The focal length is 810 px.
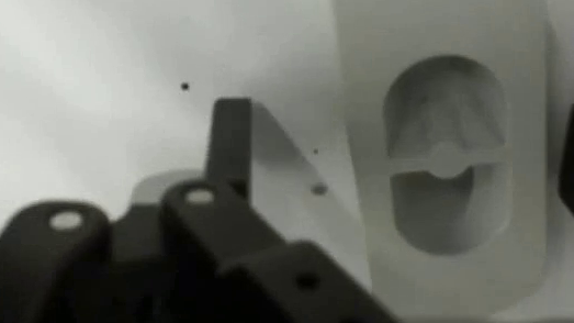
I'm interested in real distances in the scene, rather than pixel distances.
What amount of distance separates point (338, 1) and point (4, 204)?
87 millimetres

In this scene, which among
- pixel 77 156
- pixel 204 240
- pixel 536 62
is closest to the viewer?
pixel 204 240

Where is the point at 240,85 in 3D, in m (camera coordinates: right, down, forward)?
(-0.009, -0.015, 0.160)

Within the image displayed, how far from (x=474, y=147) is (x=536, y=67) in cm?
1.9

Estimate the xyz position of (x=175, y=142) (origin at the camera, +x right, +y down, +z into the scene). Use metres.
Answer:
(-0.023, -0.004, 0.167)

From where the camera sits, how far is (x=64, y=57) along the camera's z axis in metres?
0.158

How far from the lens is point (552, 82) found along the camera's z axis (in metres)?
0.156

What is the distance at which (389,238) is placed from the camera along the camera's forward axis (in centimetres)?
16.2

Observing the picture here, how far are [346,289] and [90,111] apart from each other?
0.289 ft

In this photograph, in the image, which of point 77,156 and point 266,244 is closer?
point 266,244

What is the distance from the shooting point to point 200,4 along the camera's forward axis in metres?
0.151

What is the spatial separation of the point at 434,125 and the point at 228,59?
4.2 centimetres

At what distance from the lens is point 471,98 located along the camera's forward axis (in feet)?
0.502

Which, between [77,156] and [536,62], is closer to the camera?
[536,62]

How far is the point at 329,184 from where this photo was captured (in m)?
0.171

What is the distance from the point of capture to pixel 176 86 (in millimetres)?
160

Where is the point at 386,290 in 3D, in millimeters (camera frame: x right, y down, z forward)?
(20, 26, 166)

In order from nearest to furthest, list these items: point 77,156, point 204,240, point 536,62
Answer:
1. point 204,240
2. point 536,62
3. point 77,156

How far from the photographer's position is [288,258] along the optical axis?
9.9 centimetres

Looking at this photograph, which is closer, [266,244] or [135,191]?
[266,244]

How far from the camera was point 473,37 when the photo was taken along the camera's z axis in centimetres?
14.8

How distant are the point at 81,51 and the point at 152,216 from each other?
0.160 ft
